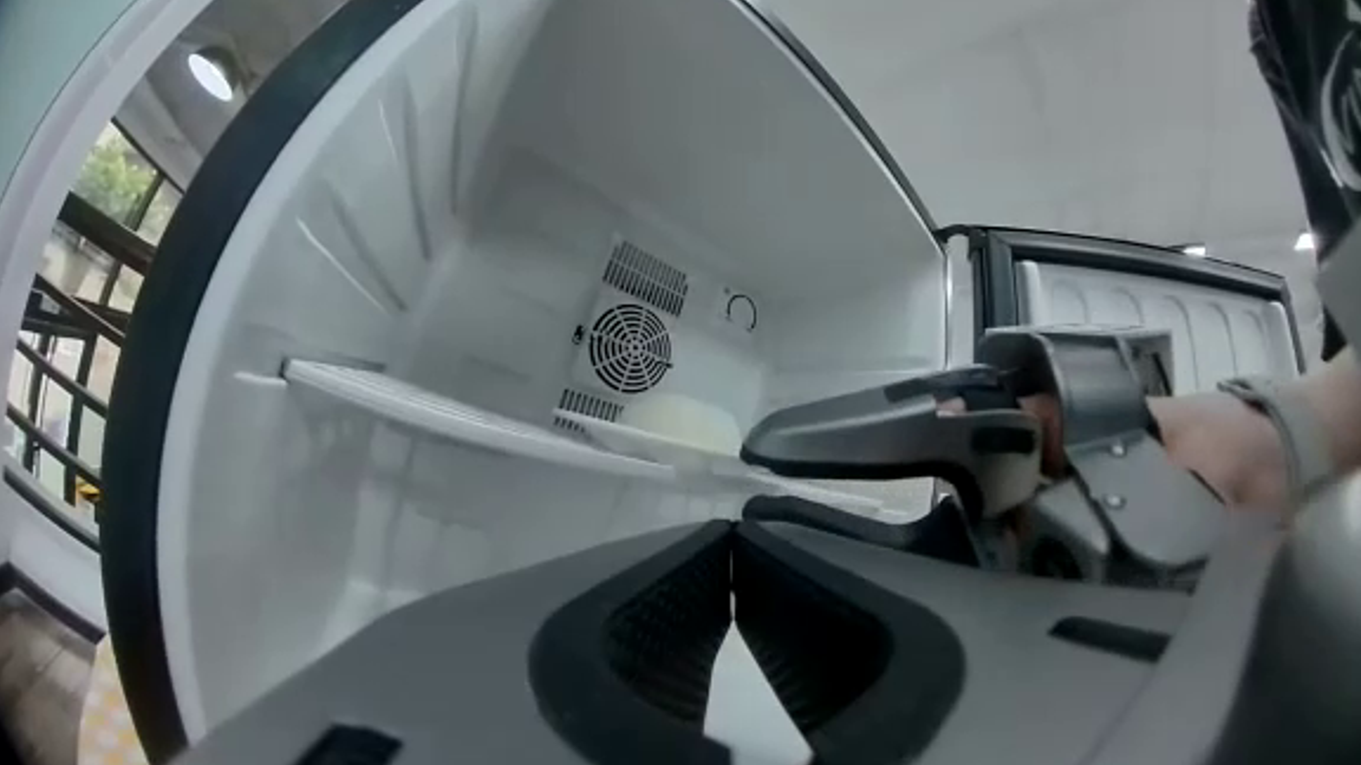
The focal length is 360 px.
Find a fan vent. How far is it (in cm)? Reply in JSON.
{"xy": [636, 275], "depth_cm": 32.9}
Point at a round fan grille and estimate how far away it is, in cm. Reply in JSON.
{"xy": [632, 341], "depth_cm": 32.0}
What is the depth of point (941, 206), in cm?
27.5
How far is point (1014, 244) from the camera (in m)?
0.256
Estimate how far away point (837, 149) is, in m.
0.227
